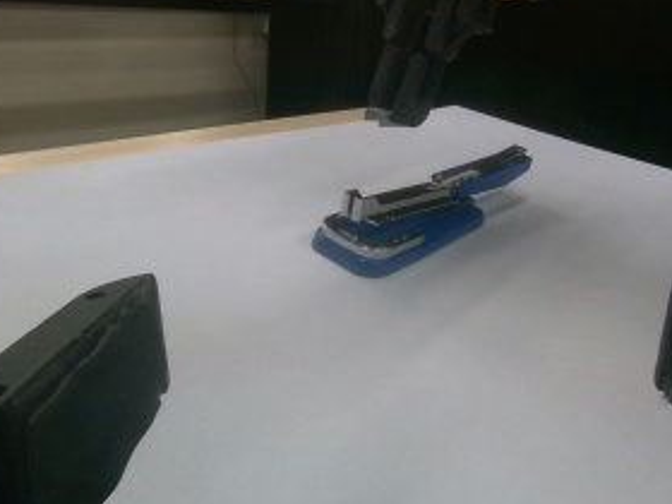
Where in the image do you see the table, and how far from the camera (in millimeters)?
(210, 270), 291 millimeters

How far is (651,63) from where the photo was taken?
0.810 m

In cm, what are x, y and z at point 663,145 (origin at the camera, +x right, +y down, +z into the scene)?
(53.0, -17.3, 81.8)

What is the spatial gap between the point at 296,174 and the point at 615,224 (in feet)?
0.865

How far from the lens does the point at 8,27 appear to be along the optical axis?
1380 mm

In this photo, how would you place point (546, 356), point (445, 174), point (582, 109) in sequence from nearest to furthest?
point (546, 356), point (445, 174), point (582, 109)

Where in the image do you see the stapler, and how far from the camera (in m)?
(423, 212), 0.342 m

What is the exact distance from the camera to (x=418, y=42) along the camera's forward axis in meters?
0.303

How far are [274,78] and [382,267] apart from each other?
156.2 cm

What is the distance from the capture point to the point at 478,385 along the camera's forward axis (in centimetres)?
23.2

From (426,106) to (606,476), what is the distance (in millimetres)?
211

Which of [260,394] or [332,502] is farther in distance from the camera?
[260,394]

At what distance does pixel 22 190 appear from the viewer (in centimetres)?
35.0

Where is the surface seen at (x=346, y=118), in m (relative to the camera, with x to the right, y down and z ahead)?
(0.013, -0.151, 0.592)

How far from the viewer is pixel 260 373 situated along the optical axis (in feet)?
0.738

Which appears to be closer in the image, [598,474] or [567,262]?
[598,474]

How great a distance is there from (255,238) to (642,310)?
238 millimetres

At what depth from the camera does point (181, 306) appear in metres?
0.260

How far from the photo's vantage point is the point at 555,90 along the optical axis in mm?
931
